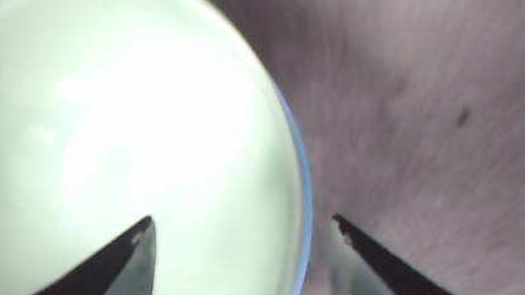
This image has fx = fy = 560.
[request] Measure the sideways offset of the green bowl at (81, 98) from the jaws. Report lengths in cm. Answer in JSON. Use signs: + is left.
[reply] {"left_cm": 6}
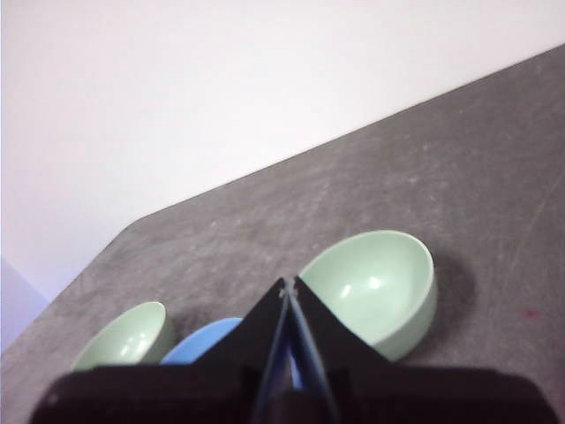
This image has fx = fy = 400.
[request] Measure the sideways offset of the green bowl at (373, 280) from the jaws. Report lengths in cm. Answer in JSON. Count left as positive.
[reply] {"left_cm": -8}
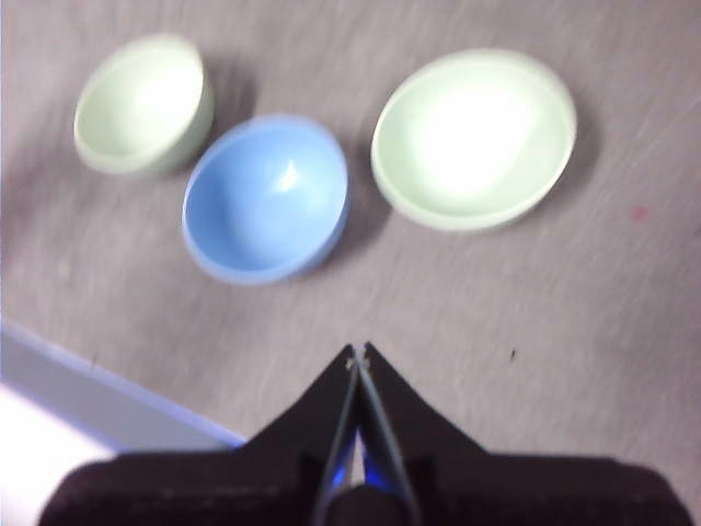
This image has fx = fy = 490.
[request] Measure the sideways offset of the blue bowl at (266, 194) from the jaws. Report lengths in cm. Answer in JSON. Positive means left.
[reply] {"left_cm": 8}
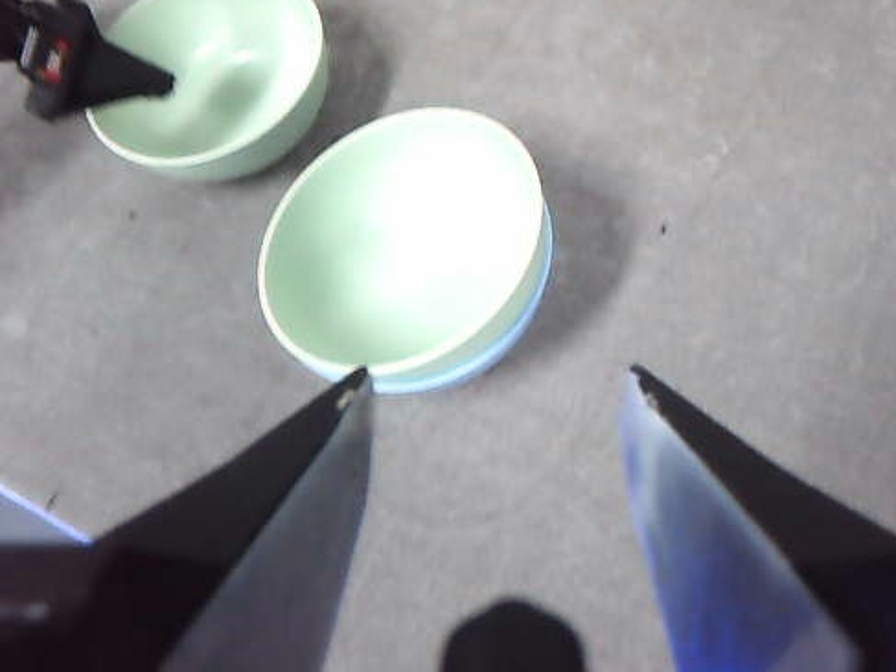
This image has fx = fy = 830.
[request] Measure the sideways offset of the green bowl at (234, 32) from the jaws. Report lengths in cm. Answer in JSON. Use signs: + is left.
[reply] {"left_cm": 16}
